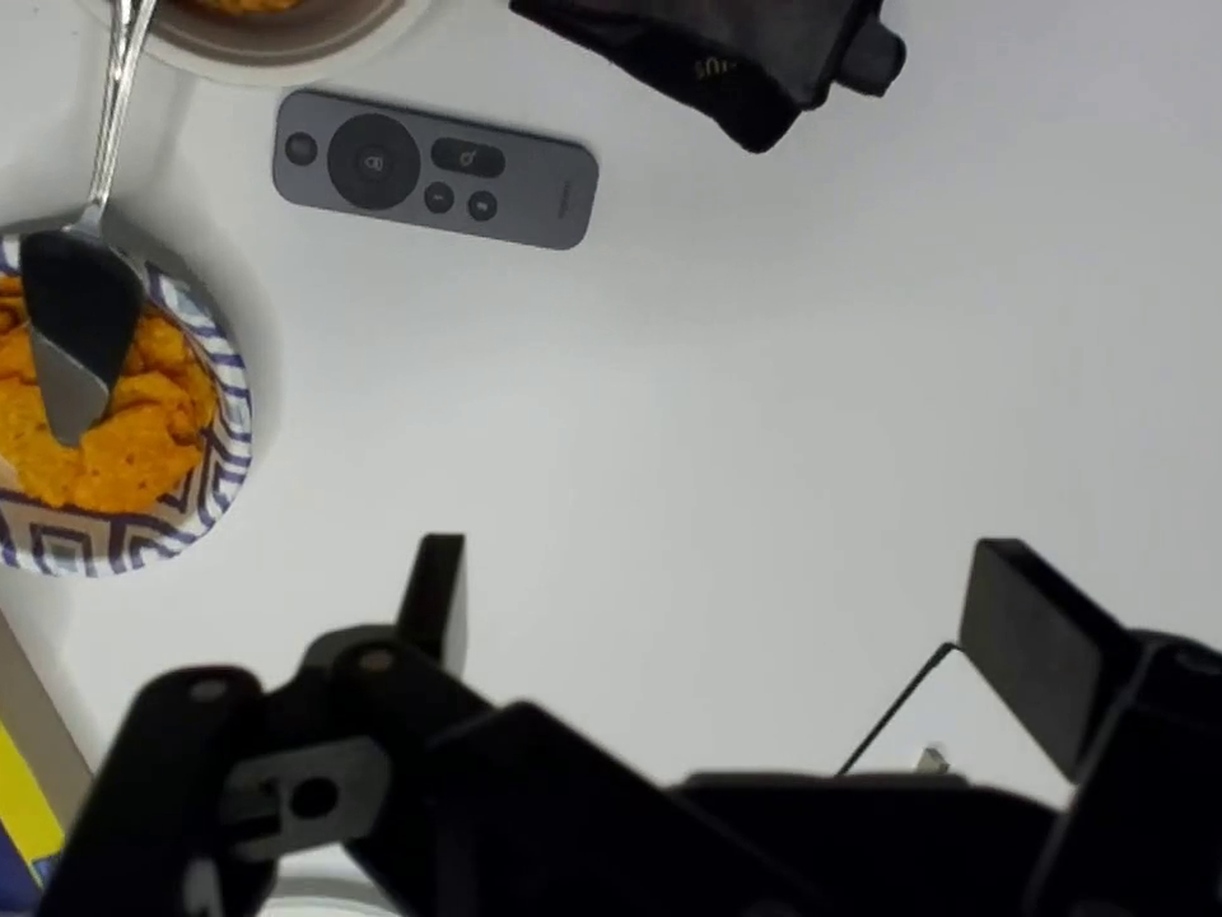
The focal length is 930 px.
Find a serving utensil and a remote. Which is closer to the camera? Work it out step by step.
Serving utensil: pixel (84, 305), depth ~ 36.8 cm
Remote: pixel (530, 217), depth ~ 42.3 cm
Comparison: 36.8 < 42.3
Answer: serving utensil
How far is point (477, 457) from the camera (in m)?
0.47
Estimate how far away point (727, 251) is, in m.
0.45
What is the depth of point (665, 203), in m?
0.44
